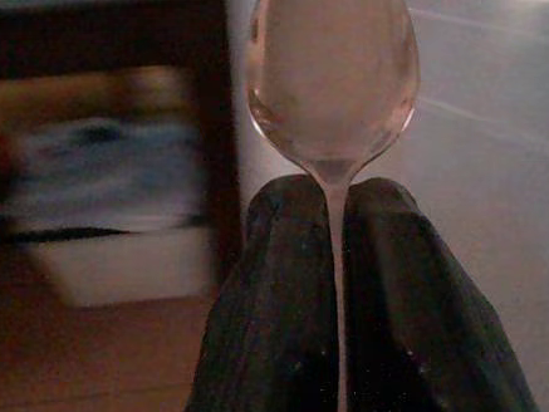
Can you tell how far the spot at [121, 124] is from the camera? A rough figure will do.
Answer: 99 centimeters.
Of the spot at [364, 87] and the spot at [534, 184], which is a longer way from the camera?
Answer: The spot at [534, 184].
What's the distance between the spot at [265, 3] and the spot at [364, 87]? A rough figure will do.
Answer: 3 centimeters.
Which is closer to where the photo was taken from, the spot at [265, 3] or the spot at [127, 119]?
Answer: The spot at [265, 3].
